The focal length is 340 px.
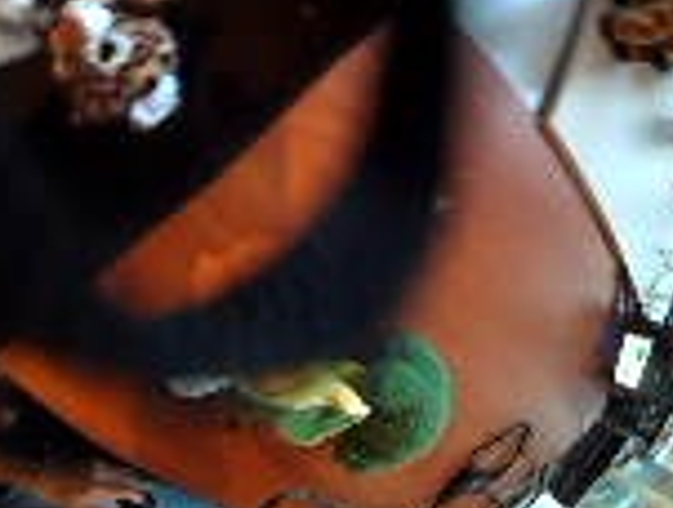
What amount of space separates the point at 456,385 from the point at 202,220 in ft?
1.19

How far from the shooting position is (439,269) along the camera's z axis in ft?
1.20

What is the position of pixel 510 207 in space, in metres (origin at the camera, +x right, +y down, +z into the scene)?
(0.207, -0.042, 0.390)

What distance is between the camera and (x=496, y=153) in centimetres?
36.5

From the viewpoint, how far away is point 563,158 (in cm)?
41.2

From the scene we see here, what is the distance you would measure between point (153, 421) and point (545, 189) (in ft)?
1.69

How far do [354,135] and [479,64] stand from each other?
181mm

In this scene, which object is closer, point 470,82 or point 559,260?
point 470,82

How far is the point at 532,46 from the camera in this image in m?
0.36

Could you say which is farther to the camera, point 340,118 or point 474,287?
point 474,287

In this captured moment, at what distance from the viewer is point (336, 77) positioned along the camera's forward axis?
0.28 meters

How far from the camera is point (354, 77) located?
0.923ft

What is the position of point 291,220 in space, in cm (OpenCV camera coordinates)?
(-3.8, -2.8, 29.5)

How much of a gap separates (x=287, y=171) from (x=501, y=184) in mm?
252

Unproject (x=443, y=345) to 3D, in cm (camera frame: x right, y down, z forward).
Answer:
(12.2, 10.9, 39.9)

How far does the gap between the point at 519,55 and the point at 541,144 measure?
11.7cm

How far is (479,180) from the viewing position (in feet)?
1.19

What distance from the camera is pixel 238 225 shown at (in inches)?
11.06

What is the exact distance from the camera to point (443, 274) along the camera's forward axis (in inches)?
14.60

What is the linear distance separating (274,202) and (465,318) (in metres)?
0.26
